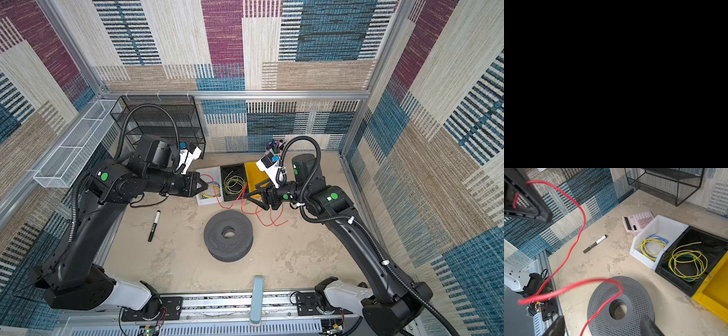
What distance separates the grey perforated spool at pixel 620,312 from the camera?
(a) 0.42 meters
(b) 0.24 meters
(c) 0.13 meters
(a) 0.42 meters
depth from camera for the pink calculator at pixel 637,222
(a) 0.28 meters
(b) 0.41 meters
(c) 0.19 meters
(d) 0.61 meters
(d) 0.61 meters
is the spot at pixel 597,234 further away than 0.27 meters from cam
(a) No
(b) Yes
(b) Yes
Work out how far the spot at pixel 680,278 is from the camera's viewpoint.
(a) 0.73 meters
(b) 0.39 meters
(b) 0.39 meters
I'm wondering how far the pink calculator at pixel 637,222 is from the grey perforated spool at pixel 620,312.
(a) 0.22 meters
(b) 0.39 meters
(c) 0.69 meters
(b) 0.39 meters
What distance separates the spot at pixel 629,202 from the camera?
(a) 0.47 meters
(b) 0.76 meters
(b) 0.76 meters
